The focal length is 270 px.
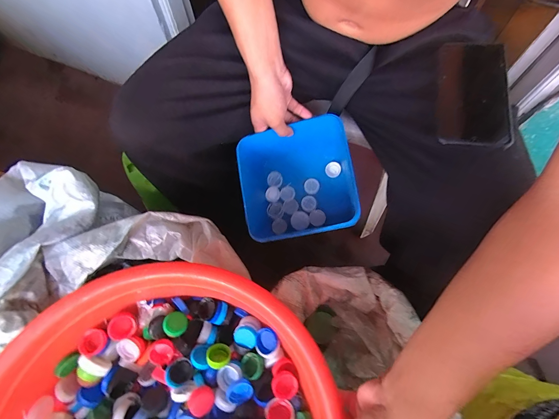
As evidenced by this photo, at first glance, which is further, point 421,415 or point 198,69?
point 198,69

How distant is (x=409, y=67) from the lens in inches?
15.51

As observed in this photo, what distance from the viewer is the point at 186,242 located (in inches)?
18.76

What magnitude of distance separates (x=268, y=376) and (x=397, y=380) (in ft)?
0.530

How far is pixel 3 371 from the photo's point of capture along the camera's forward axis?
0.285 metres

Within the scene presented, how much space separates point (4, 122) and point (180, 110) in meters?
1.251

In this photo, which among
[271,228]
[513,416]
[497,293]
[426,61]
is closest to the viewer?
[497,293]

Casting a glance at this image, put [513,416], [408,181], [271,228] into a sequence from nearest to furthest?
[513,416]
[408,181]
[271,228]

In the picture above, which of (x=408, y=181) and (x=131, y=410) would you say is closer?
(x=131, y=410)

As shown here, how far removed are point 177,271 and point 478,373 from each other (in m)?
0.311

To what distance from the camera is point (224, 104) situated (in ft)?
1.427

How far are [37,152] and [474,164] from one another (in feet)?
4.222

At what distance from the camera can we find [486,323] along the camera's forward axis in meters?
0.232

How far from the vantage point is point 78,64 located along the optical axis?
112.8 centimetres

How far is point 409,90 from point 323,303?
1.181 feet

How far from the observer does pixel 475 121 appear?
0.445m

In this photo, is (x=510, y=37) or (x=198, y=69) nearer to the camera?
(x=198, y=69)

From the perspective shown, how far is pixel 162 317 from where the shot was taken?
0.373 m

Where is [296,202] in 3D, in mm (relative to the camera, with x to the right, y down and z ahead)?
(36, -14, 554)

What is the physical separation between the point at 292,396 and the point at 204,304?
0.550 feet

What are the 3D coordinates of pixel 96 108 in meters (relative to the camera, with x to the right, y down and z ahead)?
(-0.737, -0.409, 1.089)

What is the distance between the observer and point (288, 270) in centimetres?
82.3

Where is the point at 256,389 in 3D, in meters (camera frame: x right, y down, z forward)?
(-0.029, 0.228, 0.342)
